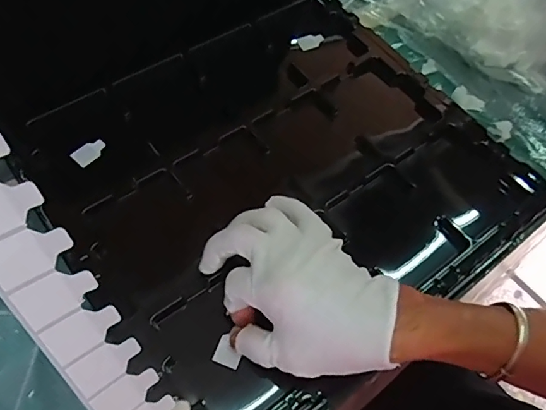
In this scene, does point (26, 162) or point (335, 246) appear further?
point (26, 162)

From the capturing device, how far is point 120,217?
37.4 cm

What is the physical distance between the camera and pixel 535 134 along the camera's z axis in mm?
519

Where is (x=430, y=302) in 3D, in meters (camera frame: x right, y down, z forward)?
(0.104, 0.065, 0.312)

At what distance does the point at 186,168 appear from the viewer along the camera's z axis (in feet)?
1.302

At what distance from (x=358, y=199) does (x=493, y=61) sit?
24.2 cm

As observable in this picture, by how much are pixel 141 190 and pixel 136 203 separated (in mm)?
12

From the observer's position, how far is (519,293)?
1249 millimetres

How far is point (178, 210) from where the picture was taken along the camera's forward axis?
0.383 metres

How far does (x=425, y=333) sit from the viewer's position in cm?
28.4

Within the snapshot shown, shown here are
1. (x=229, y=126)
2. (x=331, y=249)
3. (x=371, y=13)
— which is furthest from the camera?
(x=371, y=13)

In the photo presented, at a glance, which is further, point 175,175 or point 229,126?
point 229,126

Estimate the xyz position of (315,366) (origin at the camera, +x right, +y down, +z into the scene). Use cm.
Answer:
(2.7, 10.1, 29.5)

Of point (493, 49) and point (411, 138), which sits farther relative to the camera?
point (493, 49)

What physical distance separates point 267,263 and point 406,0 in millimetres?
440

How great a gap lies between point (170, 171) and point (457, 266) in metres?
0.248

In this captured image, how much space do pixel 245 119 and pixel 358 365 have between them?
249mm

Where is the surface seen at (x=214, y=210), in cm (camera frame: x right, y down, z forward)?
(-4.8, 0.4, 38.6)

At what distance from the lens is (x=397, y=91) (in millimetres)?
479

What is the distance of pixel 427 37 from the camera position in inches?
22.71

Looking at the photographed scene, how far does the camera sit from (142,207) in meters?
0.379

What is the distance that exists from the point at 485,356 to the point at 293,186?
0.194 metres

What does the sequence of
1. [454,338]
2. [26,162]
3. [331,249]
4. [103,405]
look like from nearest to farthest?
1. [103,405]
2. [454,338]
3. [331,249]
4. [26,162]
